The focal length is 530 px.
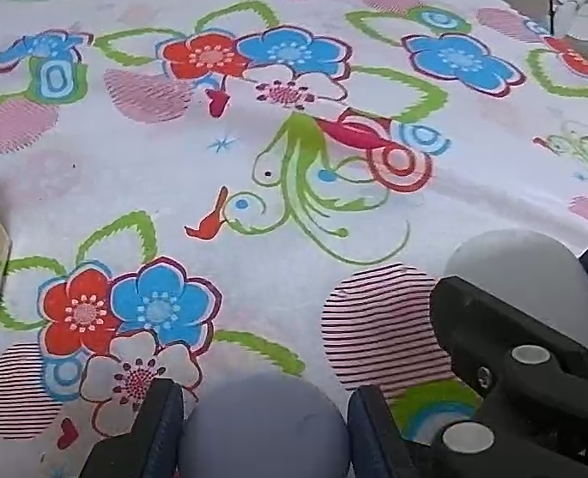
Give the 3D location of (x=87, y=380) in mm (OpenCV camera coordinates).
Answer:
(-70, 48, 165)

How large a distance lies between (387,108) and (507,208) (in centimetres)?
8.9

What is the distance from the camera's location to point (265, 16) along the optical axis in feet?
1.17

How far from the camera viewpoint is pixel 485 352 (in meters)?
0.10

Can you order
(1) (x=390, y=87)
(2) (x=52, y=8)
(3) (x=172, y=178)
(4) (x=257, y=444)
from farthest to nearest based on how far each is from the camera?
1. (2) (x=52, y=8)
2. (1) (x=390, y=87)
3. (3) (x=172, y=178)
4. (4) (x=257, y=444)

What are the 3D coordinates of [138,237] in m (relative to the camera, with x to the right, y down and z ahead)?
(-0.063, -0.001, 0.210)

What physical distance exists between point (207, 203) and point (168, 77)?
11.3 cm

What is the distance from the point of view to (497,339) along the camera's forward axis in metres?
0.10

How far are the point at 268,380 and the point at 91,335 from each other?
3.53 inches

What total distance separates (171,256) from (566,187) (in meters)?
0.20

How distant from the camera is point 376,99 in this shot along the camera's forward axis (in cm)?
28.5

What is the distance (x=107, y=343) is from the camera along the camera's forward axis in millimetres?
177

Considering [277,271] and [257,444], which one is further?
[277,271]

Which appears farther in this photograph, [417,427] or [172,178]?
[172,178]

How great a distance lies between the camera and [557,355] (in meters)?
0.09

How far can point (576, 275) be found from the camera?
13.4 cm

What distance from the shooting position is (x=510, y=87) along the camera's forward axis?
30.7cm

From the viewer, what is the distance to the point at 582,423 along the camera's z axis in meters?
0.07

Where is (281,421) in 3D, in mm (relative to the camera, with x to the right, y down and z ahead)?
(-2, 39, 109)

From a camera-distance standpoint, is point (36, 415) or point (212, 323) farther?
point (212, 323)

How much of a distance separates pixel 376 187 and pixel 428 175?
2.8 cm

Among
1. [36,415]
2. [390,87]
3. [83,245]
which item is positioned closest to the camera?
[36,415]

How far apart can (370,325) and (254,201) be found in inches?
2.97
